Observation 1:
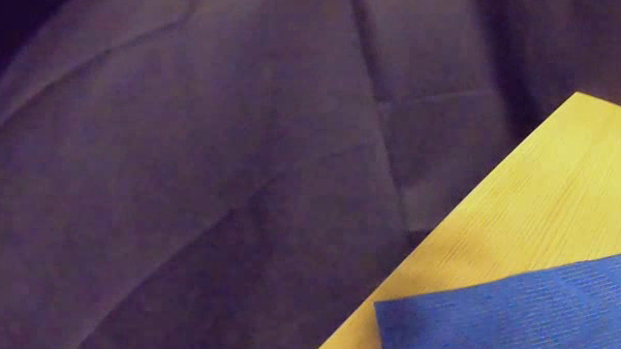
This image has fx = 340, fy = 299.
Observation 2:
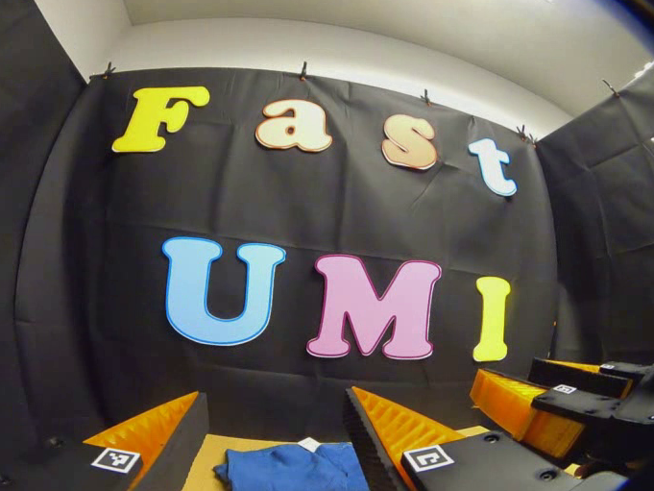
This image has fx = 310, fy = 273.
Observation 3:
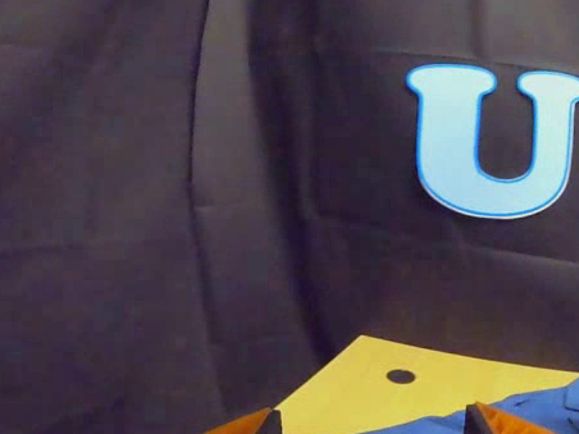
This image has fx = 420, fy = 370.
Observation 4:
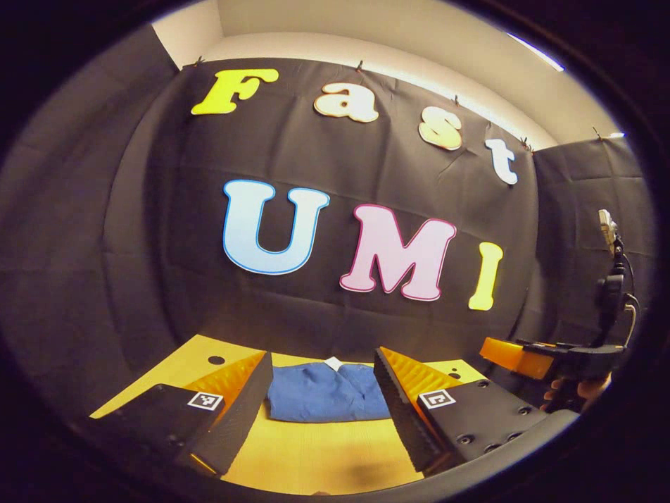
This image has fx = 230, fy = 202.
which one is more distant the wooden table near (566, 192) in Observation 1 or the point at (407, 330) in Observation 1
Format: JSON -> {"value": "wooden table near (566, 192) in Observation 1"}
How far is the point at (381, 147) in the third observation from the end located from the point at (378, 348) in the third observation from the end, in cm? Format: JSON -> {"value_cm": 70.1}
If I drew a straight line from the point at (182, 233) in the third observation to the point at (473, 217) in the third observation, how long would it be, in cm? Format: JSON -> {"value_cm": 56.9}
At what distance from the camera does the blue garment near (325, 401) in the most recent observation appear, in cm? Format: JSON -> {"value_cm": 45.0}
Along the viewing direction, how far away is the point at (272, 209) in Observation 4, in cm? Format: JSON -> {"value_cm": 64.0}
